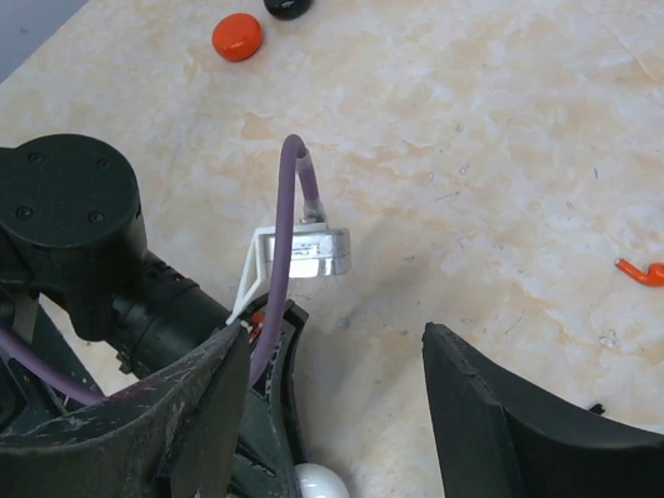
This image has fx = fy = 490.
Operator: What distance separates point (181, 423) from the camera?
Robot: 8.6 centimeters
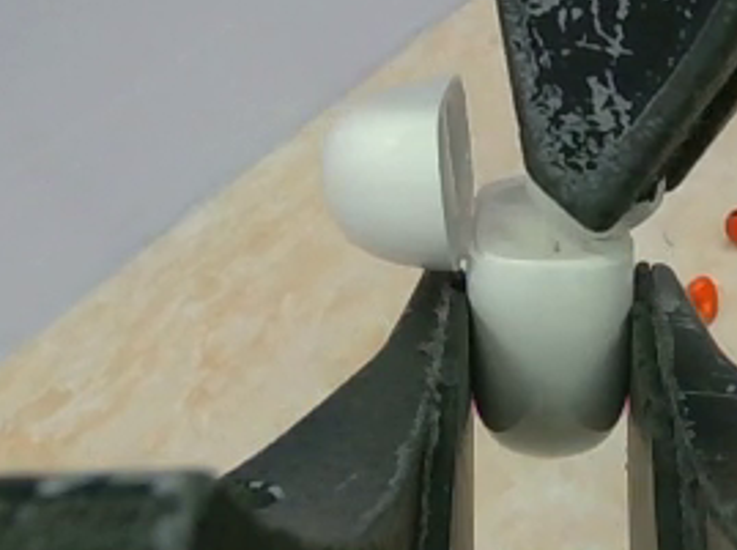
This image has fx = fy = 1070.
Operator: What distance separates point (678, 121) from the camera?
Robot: 10.5 centimeters
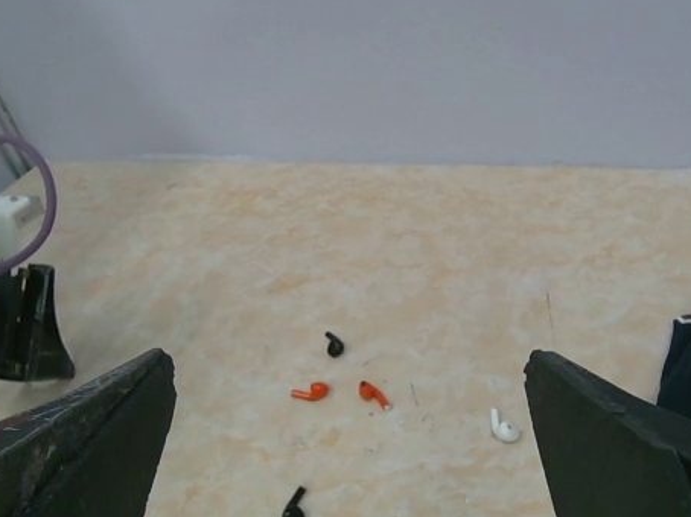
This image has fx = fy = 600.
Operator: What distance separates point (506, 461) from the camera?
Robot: 42.2 centimeters
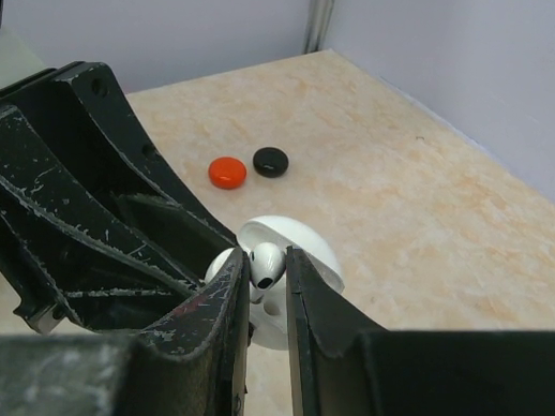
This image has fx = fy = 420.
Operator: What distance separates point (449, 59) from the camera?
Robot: 67.8 centimeters
